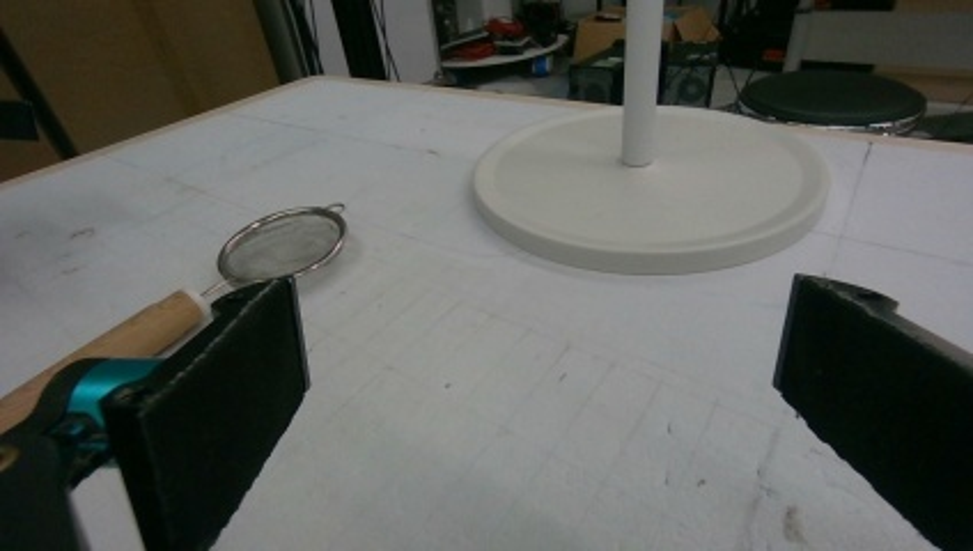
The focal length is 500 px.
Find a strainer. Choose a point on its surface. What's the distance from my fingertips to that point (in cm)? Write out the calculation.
Where the fingertips would meet: at (525, 304), depth ~ 11.2 cm
Strainer: at (281, 244), depth ~ 30.1 cm
Ahead = object depth - fingertip depth = 30.1 - 11.2 = 18.9 cm
Right of the fingertips ~ -13.2 cm
Down from the fingertips ~ -2.5 cm
Total distance = sqrt(ahead**2 + right**2 + down**2) = sqrt(18.9**2 + (-13.2)**2 + (-2.5)**2) = 23.2 cm
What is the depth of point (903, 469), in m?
0.067
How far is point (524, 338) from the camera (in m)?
0.208
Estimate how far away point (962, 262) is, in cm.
20.9
